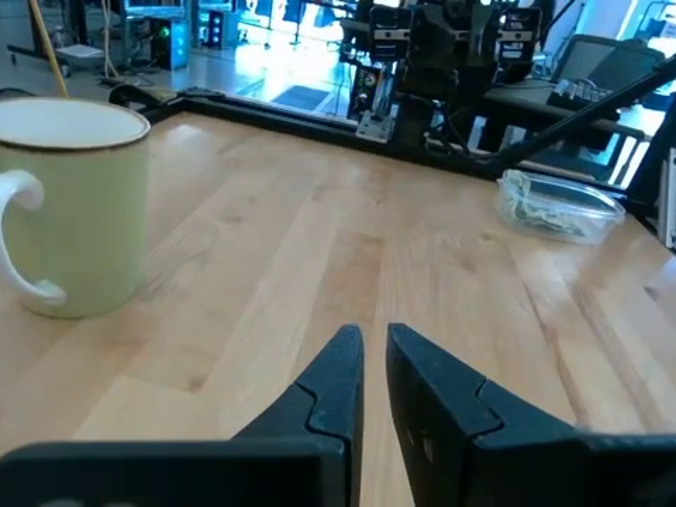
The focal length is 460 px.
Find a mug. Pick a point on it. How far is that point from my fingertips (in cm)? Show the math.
Where the fingertips would meet: pixel (371, 338), depth ≈ 11.0 cm
Mug: pixel (58, 148), depth ≈ 23.5 cm
Forward = object depth - fingertip depth = 23.5 - 11.0 = 12.5 cm
Right of the fingertips ≈ -15.0 cm
Down from the fingertips ≈ -7.6 cm
Distance = sqrt(forward^2 + right^2 + down^2) = sqrt(12.5^2 + (-15.0)^2 + (-7.6)^2) = 21.0 cm
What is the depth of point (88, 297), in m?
0.298
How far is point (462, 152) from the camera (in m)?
0.762
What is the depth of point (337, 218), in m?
0.512
